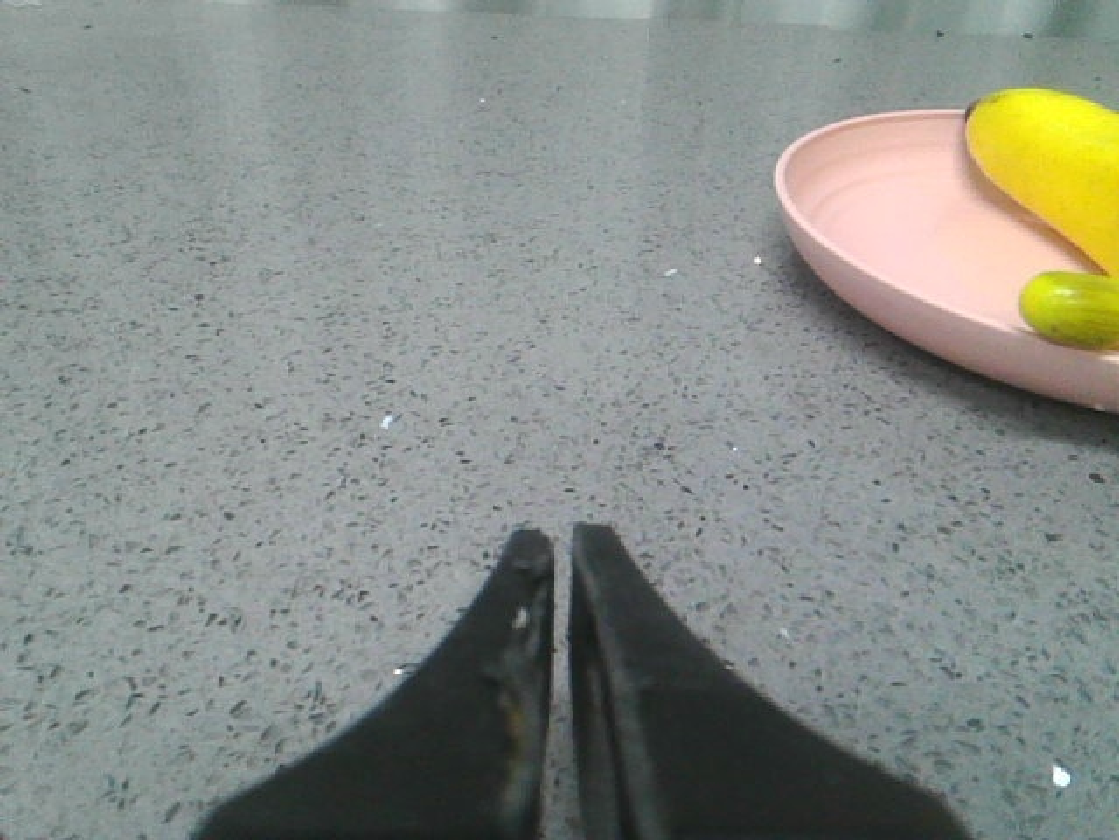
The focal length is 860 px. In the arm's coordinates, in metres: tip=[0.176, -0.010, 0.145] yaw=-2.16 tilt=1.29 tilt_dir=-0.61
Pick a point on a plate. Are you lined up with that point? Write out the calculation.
Plate: at (883, 230)
Spot straight below the gripper: (533, 789)
Offset right in the picture ≈ 0.126 m
Offset up in the picture ≈ 0.219 m
Picture right, in the arm's axes = (cos(yaw), sin(yaw)) = (cos(-2.16), sin(-2.16)) = (-0.556, -0.831)
Picture up, in the arm's axes = (-sin(yaw), cos(yaw)) = (0.831, -0.556)
Move = offset right * picture right + offset up * picture up = 0.126 * (-0.556, -0.831) + 0.219 * (0.831, -0.556) = (0.112, -0.226) m
New position = tip + move = (0.176, -0.010) + (0.112, -0.226) = (0.288, -0.236) m
Distance to move = sqrt(0.112^2 + (-0.226)^2) = 0.252 m
Lined up (within 0.02 m)? 0.252 >= 0.02, so no
